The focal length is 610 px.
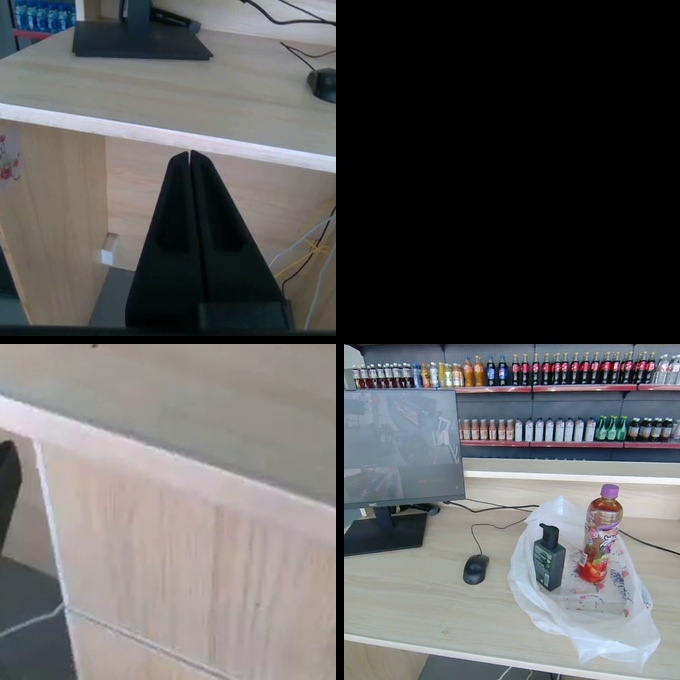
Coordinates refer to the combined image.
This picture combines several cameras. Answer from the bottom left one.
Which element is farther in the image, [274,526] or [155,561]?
[155,561]

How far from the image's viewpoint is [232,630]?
27.8 centimetres

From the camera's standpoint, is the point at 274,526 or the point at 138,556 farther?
the point at 138,556

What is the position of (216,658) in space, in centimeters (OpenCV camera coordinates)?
(2.5, 7.3, 30.3)

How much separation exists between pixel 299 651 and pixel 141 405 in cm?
12.7

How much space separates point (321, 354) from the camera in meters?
0.278

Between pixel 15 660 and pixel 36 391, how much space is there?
3.473 feet

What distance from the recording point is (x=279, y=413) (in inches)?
9.77

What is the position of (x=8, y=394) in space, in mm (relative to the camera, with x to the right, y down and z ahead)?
(-66, -49, 257)

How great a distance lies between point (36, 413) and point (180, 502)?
0.233 ft

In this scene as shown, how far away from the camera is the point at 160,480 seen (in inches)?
9.12

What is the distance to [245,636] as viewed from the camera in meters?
0.277

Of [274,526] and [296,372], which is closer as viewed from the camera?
[274,526]

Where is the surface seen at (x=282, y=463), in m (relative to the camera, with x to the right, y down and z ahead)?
(0.044, -0.018, 0.226)

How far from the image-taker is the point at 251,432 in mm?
239

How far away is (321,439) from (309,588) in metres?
0.059

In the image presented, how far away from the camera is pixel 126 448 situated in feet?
0.765

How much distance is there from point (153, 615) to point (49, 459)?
0.321ft

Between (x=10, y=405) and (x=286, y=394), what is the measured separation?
0.382ft

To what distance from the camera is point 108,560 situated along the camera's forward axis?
28.3cm

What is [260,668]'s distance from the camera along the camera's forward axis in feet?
0.956
